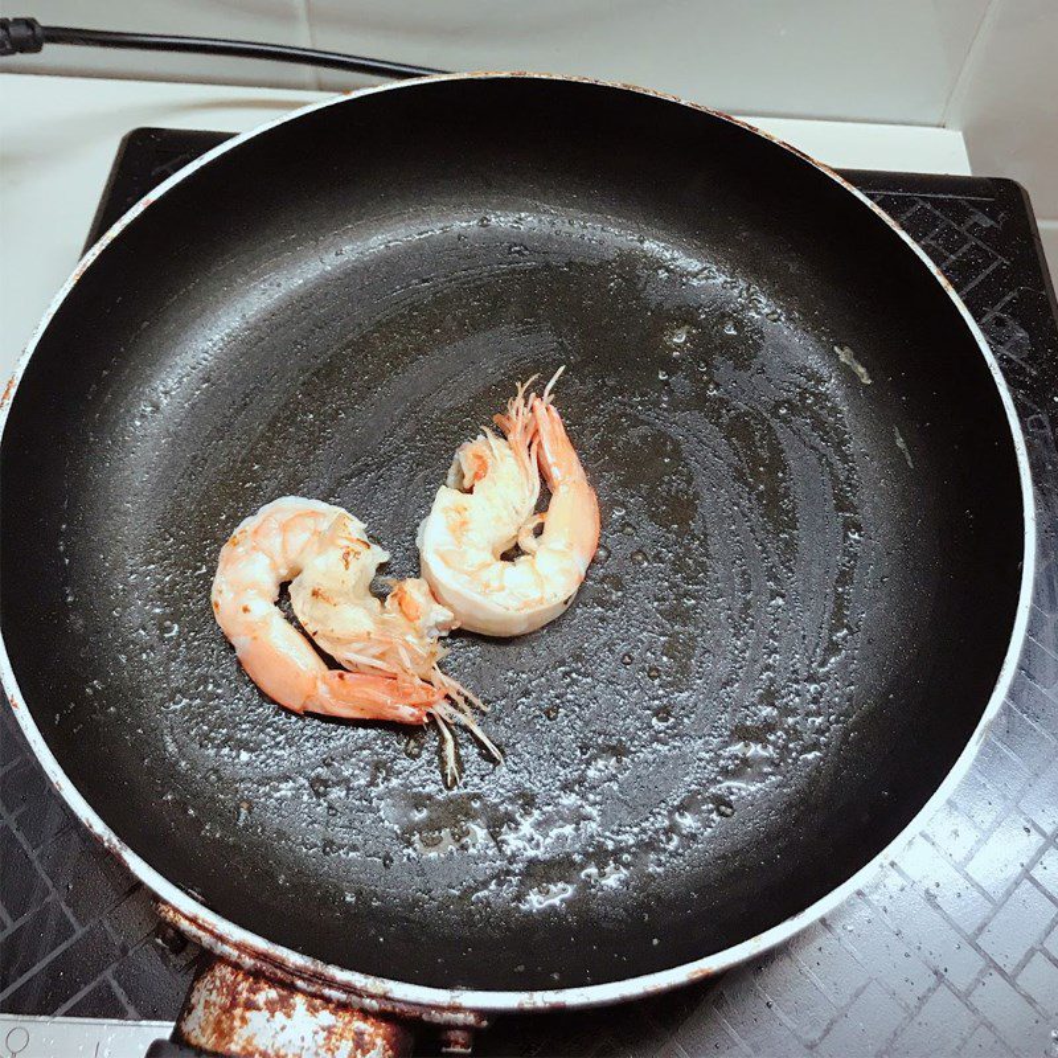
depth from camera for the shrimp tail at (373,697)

36.4 cm.

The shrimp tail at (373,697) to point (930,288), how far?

18.0 cm.

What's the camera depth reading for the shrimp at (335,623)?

37.1 cm.

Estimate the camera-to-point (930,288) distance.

40.0 cm.

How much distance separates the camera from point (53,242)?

43.7 cm.

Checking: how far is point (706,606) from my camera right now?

38.6 cm.

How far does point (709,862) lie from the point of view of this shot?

36.2 cm.

